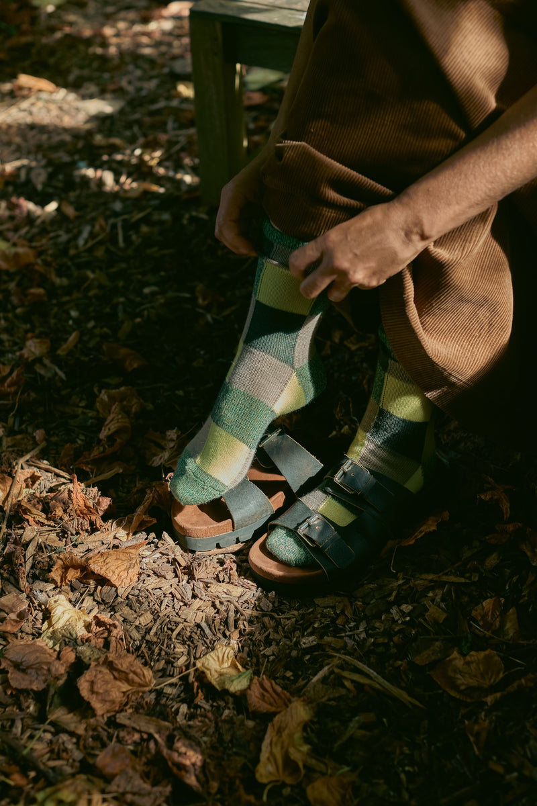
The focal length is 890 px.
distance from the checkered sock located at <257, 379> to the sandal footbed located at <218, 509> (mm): 179
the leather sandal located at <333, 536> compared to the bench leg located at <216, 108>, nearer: leather sandal
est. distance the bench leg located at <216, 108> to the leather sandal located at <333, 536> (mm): 795
